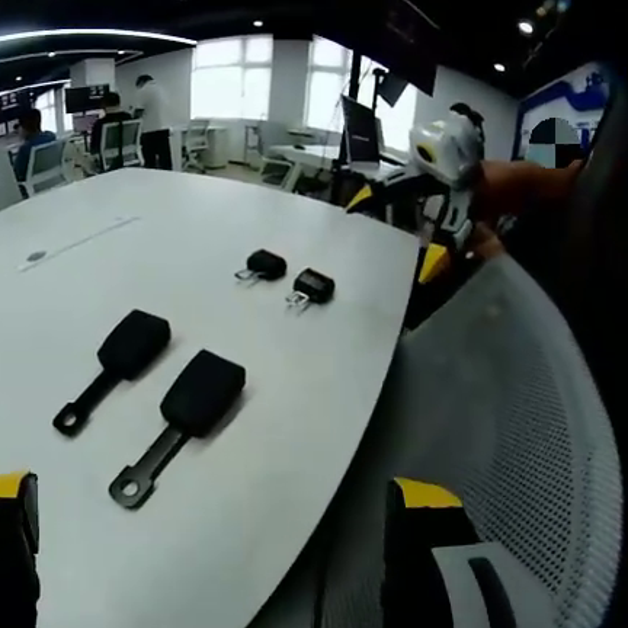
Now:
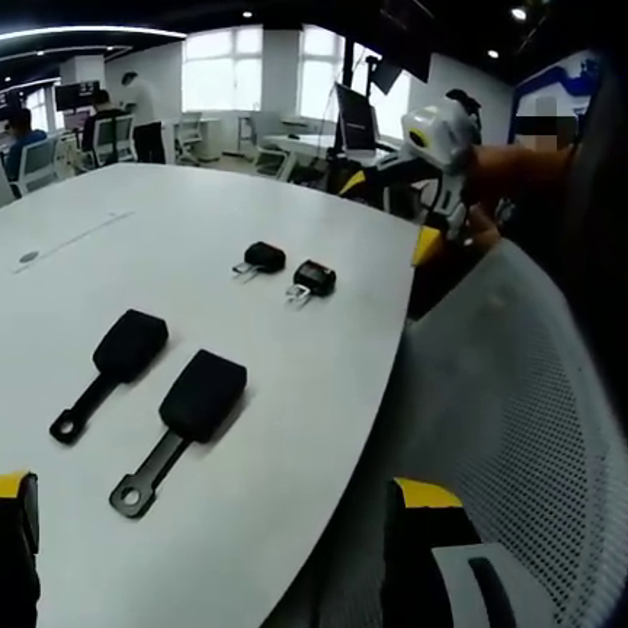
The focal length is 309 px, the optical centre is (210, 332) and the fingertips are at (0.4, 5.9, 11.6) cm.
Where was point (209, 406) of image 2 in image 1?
[208, 404]
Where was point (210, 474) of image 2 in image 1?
[208, 469]
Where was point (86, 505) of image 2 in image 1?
[86, 496]
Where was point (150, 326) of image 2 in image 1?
[153, 326]
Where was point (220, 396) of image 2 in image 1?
[219, 394]
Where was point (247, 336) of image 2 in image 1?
[248, 339]
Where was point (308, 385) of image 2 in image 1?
[305, 388]
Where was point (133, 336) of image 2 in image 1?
[136, 335]
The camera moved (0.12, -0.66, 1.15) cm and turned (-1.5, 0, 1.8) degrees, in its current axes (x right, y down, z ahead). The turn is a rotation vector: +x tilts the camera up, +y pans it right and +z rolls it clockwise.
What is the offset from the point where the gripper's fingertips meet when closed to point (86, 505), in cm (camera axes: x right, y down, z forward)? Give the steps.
Match in image 1: (86, 496)
Lens distortion: too large to triangulate
Depth ≈ 19.8 cm
Right of the camera ≈ -9.5 cm
Down from the camera ≈ 13.3 cm
Offset = (right, down, depth) - fingertips = (-9.5, 13.3, 19.8) - (0.4, 5.9, 11.6) = (-9.9, 7.4, 8.2) cm
Is that point where the fingertips would close? no
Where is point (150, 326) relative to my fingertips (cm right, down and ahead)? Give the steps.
Match in image 1: (153, 326)
Lens distortion: small
Without the rotation = (153, 326) rotated by (1.5, 0, -1.8) degrees = (153, 320)
Disparity in y = 320 - 326 = -6 px, too small to triangulate
Depth ≈ 30.4 cm
Right of the camera = (x - centre x) · depth / focal length = (150 - 210) · 30.4 / 309 = -5.9 cm
Down from the camera = (y - centre y) · depth / focal length = (326 - 332) · 30.4 / 309 = -0.6 cm
Offset = (right, down, depth) - fingertips = (-5.9, -0.6, 30.4) - (0.4, 5.9, 11.6) = (-6.3, -6.5, 18.8) cm
Is that point where the fingertips would close? no
